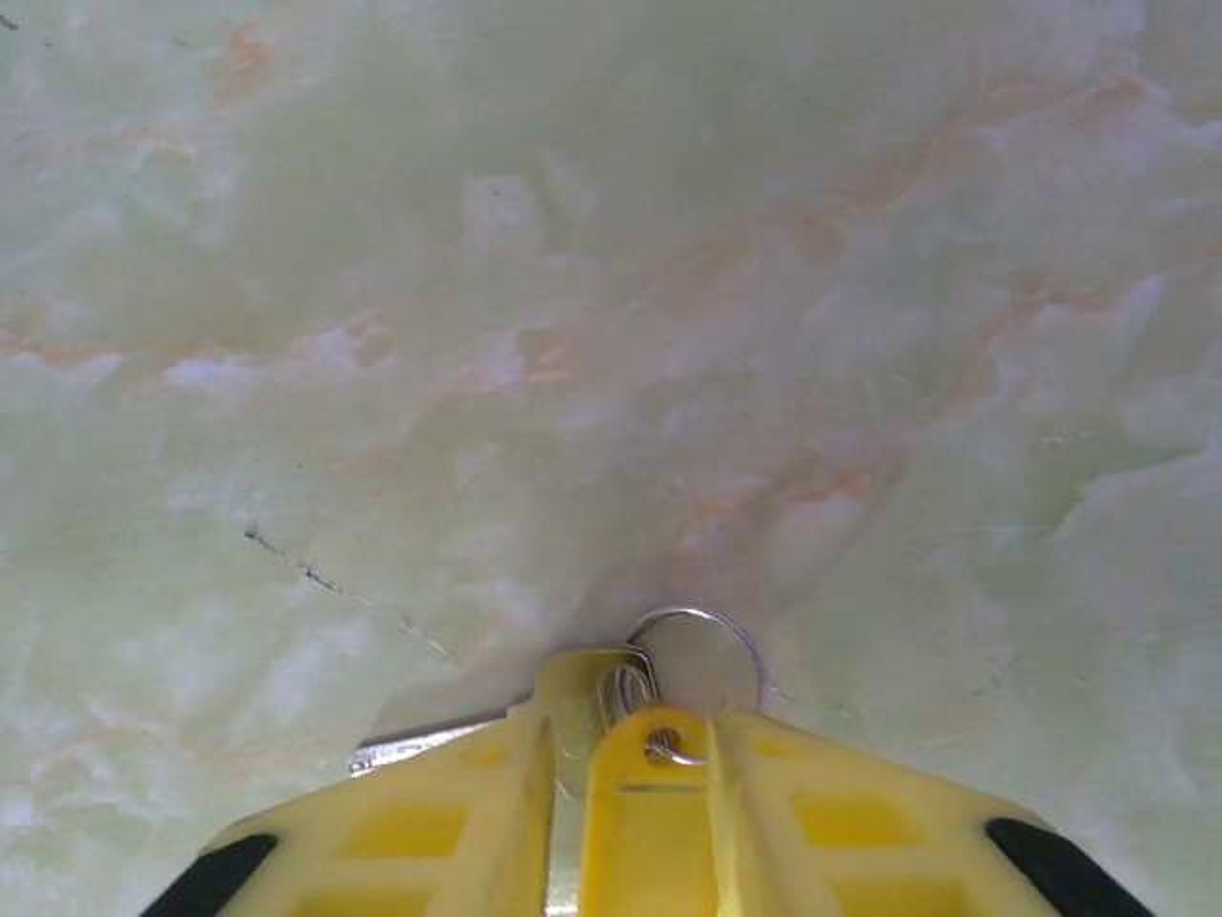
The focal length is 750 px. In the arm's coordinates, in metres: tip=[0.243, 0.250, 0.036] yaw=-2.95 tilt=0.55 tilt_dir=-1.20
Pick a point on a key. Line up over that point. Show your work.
Key: at (571, 692)
Going straight down, the gripper lands at: (646, 706)
Gap right in the picture ~ -0.013 m
Gap up in the picture ~ 0.002 m
Picture right, in the arm's axes = (cos(yaw), sin(yaw)) = (cos(-2.95), sin(-2.95)) = (-0.982, -0.190)
Picture up, in the arm's axes = (-sin(yaw), cos(yaw)) = (0.190, -0.982)
Move = gap right * picture right + gap up * picture up = -0.013 * (-0.982, -0.190) + 0.002 * (0.190, -0.982) = (0.013, 0.001) m
Goal = tip + move = (0.243, 0.250) + (0.013, 0.001) = (0.256, 0.251) m
Distance to move = sqrt(0.013**2 + 0.001**2) = 0.013 m
Already lined up (within 0.02 m)? 0.013 < 0.02, so yes
